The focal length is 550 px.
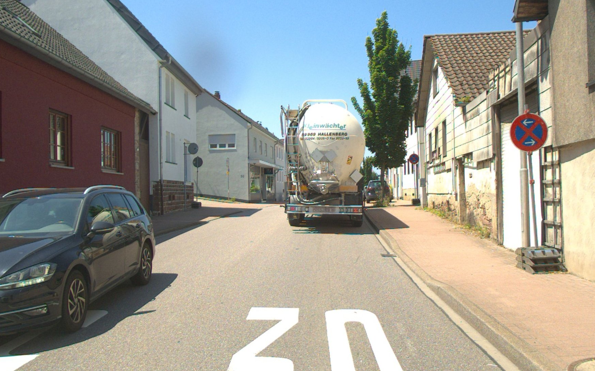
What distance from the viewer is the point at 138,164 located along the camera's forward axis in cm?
2249

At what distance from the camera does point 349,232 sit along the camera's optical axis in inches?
654

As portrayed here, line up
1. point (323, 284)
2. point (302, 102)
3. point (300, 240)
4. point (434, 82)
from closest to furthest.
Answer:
point (323, 284) → point (300, 240) → point (302, 102) → point (434, 82)

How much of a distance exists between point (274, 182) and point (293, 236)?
4762 centimetres

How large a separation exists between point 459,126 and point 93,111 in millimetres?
11546

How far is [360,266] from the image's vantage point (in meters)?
9.93

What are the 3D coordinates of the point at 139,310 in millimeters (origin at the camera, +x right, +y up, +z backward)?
(-1929, -1453, -6748)

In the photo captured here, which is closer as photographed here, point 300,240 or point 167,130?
point 300,240

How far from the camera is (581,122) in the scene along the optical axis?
295 inches

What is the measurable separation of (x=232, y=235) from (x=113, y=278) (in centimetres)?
925

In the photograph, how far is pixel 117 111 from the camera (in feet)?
66.0

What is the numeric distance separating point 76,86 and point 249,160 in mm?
31753

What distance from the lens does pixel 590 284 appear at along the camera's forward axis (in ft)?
23.5

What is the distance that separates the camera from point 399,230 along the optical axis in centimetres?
1556

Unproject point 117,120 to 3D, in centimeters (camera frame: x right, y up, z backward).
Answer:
(-659, 226, -2017)

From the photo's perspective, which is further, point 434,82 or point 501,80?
point 434,82

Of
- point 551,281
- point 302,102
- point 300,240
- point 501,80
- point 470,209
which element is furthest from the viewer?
point 302,102

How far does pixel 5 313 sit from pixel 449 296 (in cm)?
520

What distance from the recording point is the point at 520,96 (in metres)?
11.3

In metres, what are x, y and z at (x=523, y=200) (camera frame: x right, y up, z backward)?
(4.59, -0.30, -11.11)

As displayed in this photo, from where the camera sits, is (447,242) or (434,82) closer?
(447,242)

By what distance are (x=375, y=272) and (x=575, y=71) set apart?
4285 millimetres

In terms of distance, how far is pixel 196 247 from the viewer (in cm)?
1339
